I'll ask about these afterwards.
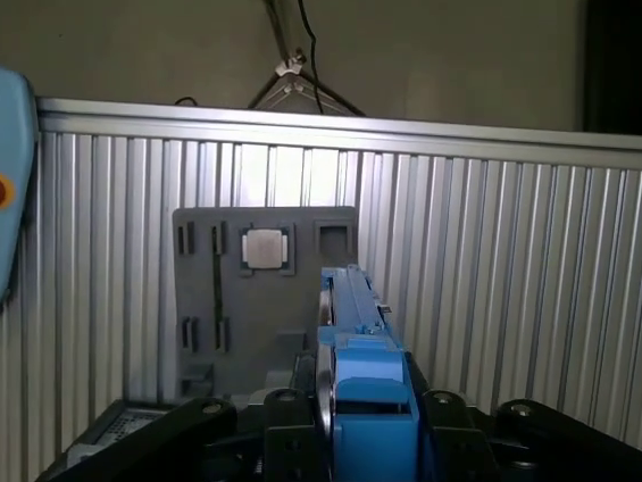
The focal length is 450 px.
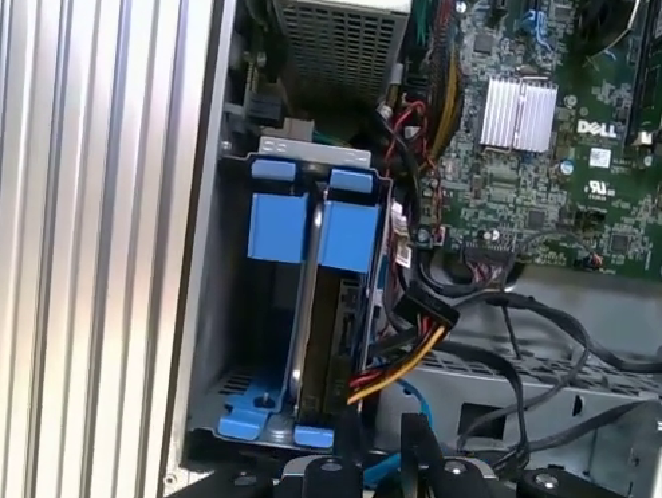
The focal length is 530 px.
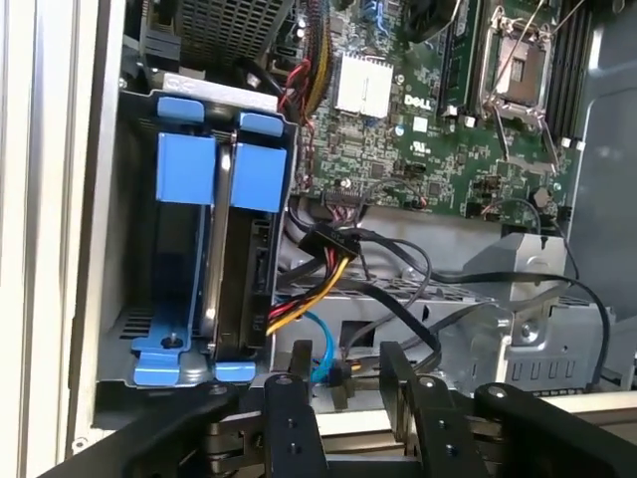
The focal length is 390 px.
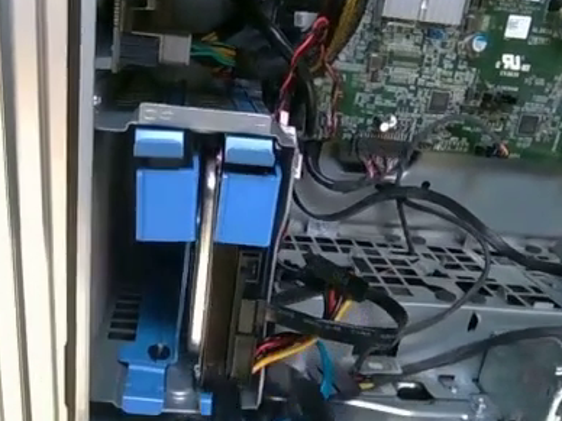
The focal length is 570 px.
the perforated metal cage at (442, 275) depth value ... 13.1 in
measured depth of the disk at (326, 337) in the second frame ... 8.6 in
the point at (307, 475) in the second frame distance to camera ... 4.3 in
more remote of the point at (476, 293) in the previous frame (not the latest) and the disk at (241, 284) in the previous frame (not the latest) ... the point at (476, 293) in the previous frame (not the latest)
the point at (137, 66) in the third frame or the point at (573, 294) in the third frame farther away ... the point at (573, 294) in the third frame
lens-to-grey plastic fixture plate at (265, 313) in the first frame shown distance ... 20.2 in
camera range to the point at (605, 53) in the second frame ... 13.5 in
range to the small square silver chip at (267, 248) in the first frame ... 19.3 in
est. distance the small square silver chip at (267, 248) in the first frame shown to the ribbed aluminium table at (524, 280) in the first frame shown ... 11.7 in
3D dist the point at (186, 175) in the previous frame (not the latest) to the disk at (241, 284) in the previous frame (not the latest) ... 2.0 in
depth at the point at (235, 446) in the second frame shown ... 8.4 in
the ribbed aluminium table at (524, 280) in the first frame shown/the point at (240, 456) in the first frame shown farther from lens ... the ribbed aluminium table at (524, 280) in the first frame shown
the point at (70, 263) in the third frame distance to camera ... 11.4 in
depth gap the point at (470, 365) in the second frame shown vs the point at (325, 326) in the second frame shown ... 2.9 in
